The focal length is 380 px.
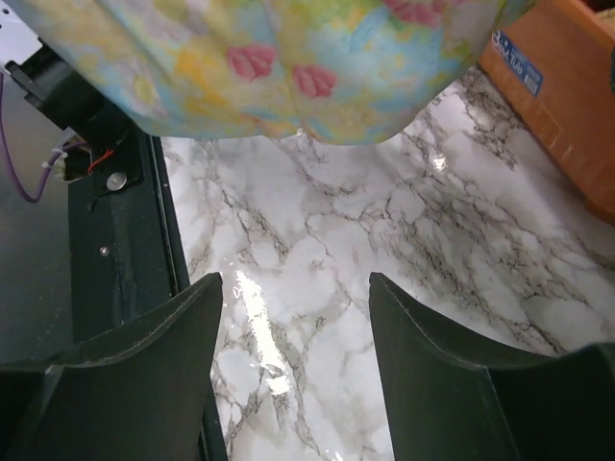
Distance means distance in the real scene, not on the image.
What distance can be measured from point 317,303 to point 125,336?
12.15 inches

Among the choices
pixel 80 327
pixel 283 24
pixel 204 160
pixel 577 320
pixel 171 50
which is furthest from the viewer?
pixel 204 160

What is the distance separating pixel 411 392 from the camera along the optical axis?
8.5 centimetres

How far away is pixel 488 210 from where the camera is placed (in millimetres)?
390

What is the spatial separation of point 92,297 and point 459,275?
0.414 metres

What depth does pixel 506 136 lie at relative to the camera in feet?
1.384

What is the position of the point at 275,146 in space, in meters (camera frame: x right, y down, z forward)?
(-0.045, -0.111, 0.485)

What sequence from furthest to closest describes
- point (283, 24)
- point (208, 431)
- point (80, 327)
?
point (80, 327) > point (208, 431) > point (283, 24)

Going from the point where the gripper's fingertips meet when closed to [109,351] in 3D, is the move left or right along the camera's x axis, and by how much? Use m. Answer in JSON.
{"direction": "left", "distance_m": 0.034}

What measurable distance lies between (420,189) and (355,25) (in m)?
0.241

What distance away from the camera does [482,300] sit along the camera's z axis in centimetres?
35.5

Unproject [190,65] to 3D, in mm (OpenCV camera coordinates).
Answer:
(-80, -111, 250)

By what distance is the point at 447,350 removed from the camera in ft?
0.242

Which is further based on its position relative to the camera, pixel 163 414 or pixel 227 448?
pixel 227 448

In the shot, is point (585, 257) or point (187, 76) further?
point (585, 257)

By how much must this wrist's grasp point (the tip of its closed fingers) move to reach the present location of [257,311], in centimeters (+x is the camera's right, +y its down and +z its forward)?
(-5.0, 6.3, 24.8)

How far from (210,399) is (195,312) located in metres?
0.299

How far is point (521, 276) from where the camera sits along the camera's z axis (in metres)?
0.356

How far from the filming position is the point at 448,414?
6.3cm

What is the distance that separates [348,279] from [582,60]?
268mm

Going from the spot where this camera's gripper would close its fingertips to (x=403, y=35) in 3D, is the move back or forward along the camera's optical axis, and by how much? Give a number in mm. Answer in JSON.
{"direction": "forward", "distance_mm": 62}

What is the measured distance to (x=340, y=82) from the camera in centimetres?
23.9

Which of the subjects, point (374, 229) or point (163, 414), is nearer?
point (163, 414)

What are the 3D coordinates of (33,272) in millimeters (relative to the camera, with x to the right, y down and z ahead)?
(-357, 51, 481)

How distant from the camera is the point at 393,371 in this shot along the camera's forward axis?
0.105 metres

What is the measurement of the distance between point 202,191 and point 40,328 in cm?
24.9

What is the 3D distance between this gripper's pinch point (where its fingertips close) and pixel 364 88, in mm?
148
